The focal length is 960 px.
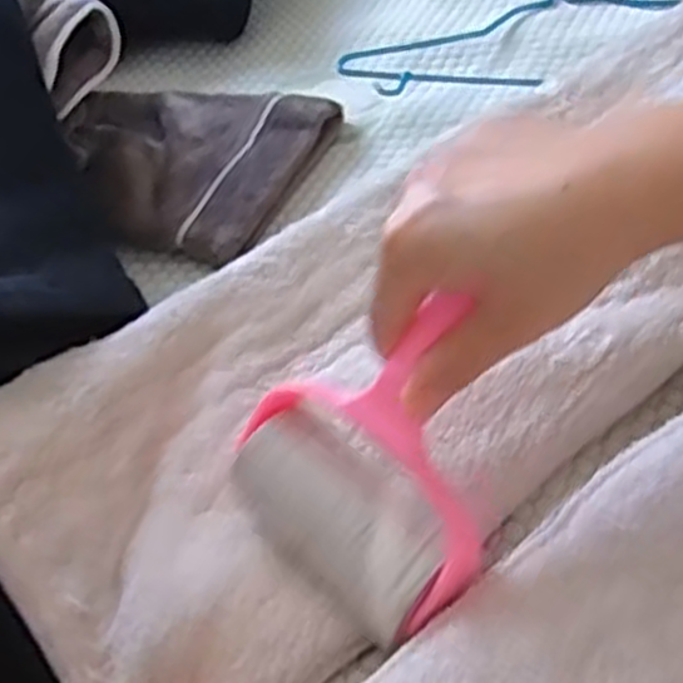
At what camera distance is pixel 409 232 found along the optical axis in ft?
1.093

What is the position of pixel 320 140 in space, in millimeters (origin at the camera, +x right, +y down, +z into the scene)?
(-14, -141, 670)

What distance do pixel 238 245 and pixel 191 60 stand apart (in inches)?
9.93

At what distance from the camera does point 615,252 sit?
12.30 inches

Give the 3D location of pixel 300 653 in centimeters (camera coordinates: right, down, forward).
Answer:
(-1.3, 12.0, 40.2)

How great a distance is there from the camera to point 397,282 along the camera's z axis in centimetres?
34.6

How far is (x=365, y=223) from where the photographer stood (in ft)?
1.808

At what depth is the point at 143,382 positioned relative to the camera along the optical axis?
1.613 ft

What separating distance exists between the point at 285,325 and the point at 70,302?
4.16 inches

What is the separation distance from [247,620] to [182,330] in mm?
162

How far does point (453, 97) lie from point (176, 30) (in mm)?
256

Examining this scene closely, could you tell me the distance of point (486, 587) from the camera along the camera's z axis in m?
0.387

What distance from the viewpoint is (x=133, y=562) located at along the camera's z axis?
0.437m

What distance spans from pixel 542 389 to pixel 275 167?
0.273m

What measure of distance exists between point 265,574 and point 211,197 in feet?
0.899

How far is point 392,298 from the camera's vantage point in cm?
35.4

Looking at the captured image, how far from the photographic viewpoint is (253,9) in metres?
0.831

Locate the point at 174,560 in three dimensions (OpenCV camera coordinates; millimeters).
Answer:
(-66, 89, 430)
